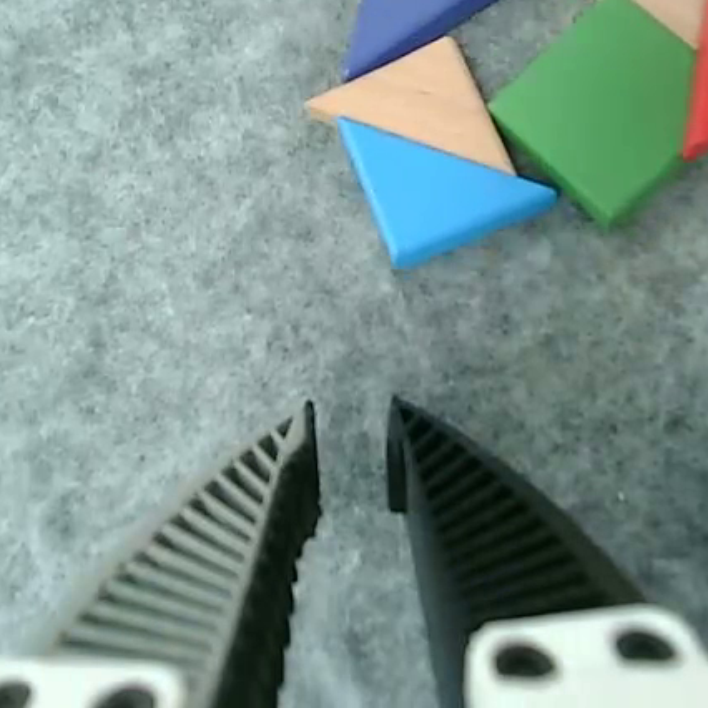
- Find the true width of the green square.
- ~1.4 inches.
